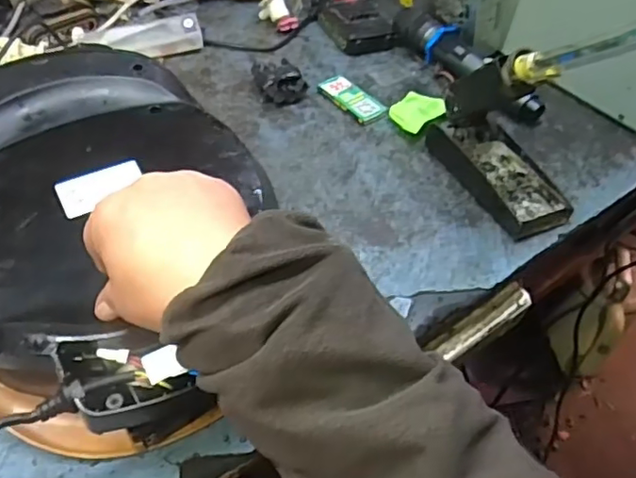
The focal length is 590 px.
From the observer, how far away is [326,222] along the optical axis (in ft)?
1.960

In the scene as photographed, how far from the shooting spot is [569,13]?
72.6 centimetres

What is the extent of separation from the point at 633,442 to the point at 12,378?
136.1 cm

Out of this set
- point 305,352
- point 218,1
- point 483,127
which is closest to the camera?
point 305,352

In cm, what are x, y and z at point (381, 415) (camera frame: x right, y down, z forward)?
(2.9, 8.1, 27.5)

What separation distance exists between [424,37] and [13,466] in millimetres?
673

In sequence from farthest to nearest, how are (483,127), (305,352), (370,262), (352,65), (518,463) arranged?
(352,65) > (483,127) > (370,262) > (518,463) > (305,352)

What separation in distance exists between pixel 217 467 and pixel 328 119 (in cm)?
43.2

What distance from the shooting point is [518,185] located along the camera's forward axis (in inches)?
25.24

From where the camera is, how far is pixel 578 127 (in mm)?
737

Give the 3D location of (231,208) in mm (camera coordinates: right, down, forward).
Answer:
(-49, -17, 330)

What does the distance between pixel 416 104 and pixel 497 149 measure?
0.370ft

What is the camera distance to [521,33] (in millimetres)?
782

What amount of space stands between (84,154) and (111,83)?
85 mm

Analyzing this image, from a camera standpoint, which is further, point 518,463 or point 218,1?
point 218,1

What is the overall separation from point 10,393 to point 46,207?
138 mm

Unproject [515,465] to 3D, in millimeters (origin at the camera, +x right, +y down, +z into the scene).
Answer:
(96, 111, 298)

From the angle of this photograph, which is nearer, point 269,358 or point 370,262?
point 269,358

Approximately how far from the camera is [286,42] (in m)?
0.825

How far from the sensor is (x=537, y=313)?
1420mm

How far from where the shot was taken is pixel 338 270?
297mm

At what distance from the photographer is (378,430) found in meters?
0.273

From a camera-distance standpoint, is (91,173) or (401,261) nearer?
(91,173)
